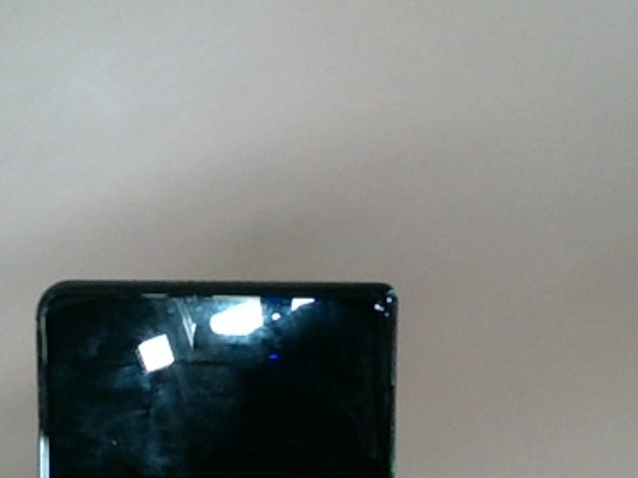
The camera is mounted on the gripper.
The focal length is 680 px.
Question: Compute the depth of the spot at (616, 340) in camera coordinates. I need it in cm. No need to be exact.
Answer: 45 cm

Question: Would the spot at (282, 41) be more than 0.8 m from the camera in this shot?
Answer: no

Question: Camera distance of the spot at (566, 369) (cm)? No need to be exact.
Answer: 45 cm

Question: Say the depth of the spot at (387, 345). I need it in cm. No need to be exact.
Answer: 13 cm

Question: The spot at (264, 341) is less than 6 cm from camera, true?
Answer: no

